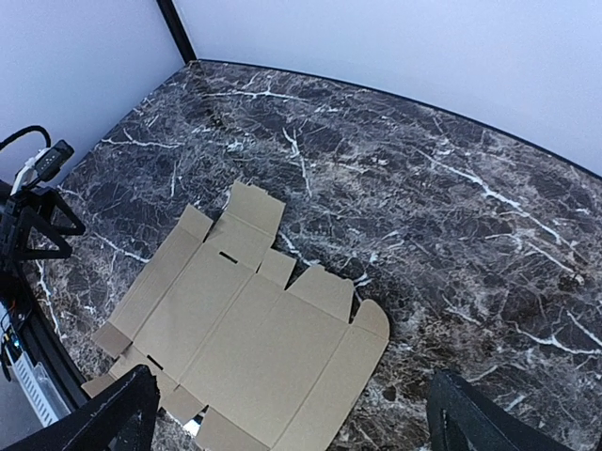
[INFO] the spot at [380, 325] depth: 13 in.
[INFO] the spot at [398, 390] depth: 12 in.
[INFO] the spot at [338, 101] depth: 23 in.
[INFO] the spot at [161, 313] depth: 16 in.
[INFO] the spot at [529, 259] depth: 14 in.
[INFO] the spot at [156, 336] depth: 15 in.
